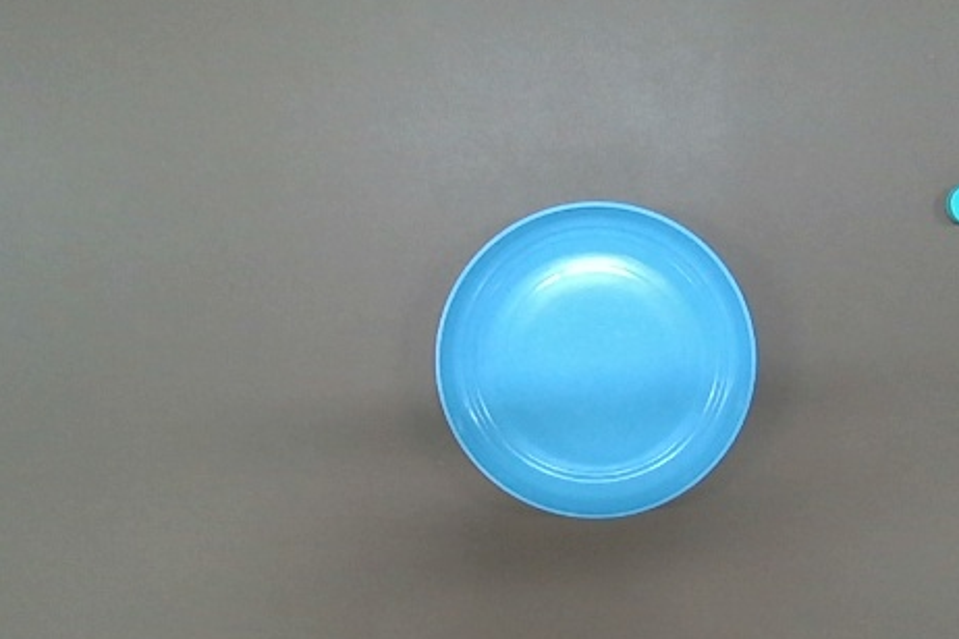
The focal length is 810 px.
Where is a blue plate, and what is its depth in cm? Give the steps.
Location: (594, 359)
Edges: (434, 359), (756, 359)
Span in pixels = 756 - 434 = 322 px
True span: about 19.9 cm
Depth = focal length * true span / span in pixels = 810 * 19.9 / 322 = 50.1 cm
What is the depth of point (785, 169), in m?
0.498
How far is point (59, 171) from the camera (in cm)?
50.2
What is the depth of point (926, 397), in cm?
52.3
